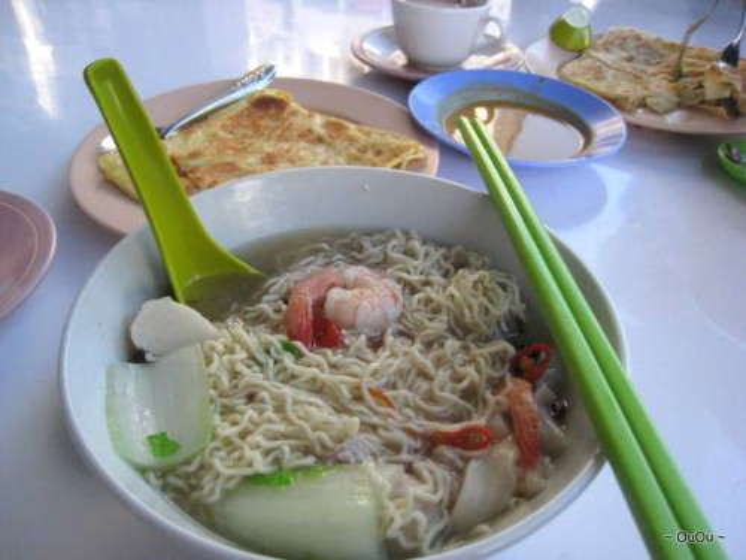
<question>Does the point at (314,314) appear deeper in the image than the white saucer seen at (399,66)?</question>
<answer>nope</answer>
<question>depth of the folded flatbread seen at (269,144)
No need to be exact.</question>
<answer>49 cm from the camera.</answer>
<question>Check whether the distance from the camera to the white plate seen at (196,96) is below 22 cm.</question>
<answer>nope</answer>
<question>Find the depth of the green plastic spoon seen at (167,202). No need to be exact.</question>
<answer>Estimated at 37 cm.</answer>
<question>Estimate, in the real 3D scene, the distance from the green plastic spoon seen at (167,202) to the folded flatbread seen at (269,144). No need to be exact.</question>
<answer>That's roughly 13 cm.</answer>
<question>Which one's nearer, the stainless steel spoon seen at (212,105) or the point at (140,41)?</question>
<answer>The nearer one is the stainless steel spoon seen at (212,105).</answer>
